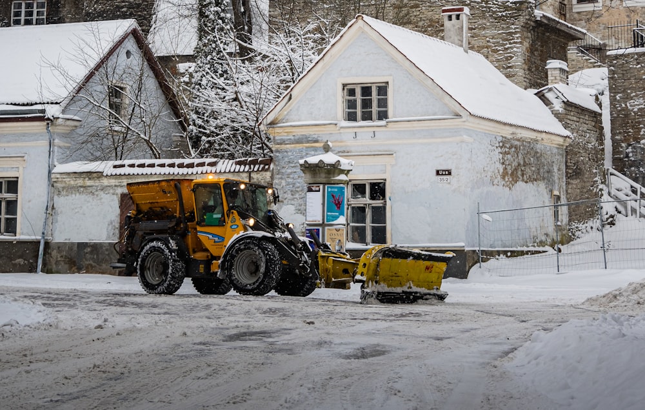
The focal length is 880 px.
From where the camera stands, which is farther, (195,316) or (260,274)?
(260,274)

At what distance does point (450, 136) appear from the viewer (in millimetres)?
20047

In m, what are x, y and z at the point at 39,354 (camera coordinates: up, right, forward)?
(-1.38, -2.62, 8.16)

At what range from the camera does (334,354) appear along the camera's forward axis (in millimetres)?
8039

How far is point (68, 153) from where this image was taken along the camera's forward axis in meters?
23.4

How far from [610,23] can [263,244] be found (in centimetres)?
3233

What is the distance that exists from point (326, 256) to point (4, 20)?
29.4 metres

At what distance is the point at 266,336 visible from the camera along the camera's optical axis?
30.9ft

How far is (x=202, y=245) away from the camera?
16.2 meters

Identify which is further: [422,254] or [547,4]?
[547,4]

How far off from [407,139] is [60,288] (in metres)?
8.33

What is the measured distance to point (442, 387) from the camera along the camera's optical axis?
21.2 ft

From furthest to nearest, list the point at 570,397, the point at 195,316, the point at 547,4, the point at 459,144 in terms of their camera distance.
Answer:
the point at 547,4 → the point at 459,144 → the point at 195,316 → the point at 570,397

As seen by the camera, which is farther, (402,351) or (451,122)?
(451,122)

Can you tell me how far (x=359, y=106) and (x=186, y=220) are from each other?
6.45 meters

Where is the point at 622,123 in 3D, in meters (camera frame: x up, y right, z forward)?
(3.03, 11.08, 32.56)

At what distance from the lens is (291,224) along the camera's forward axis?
52.3ft

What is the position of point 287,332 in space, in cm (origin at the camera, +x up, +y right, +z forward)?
(-140, -38, 966)

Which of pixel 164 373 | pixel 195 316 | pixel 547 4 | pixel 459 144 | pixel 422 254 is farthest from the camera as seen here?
pixel 547 4

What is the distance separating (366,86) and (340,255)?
7.03 m

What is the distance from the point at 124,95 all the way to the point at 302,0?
30.6ft

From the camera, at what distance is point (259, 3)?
1382 inches

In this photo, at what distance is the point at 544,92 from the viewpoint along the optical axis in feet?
83.5
